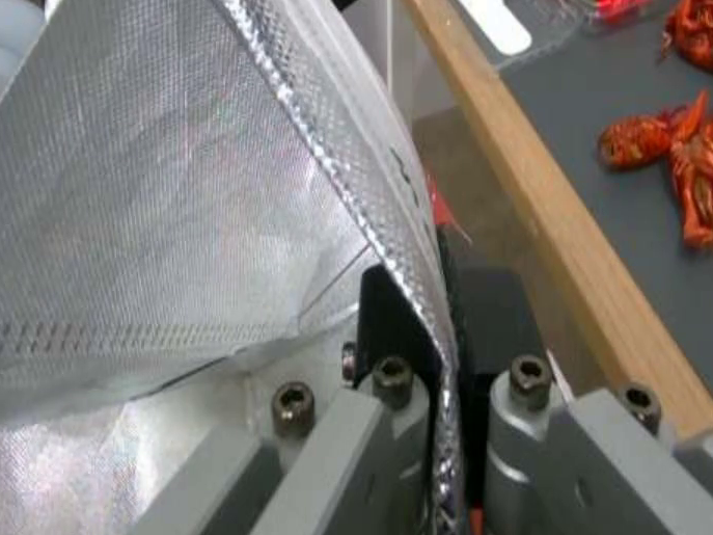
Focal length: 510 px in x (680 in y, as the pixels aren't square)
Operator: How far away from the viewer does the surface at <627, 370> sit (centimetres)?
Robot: 27.4
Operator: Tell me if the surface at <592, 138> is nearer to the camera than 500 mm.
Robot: Yes
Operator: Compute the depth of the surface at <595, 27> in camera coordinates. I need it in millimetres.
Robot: 444
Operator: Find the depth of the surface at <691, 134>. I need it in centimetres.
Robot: 34.2
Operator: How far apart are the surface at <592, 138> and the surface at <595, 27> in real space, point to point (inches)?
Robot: 4.7
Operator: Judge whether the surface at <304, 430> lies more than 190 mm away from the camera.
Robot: No
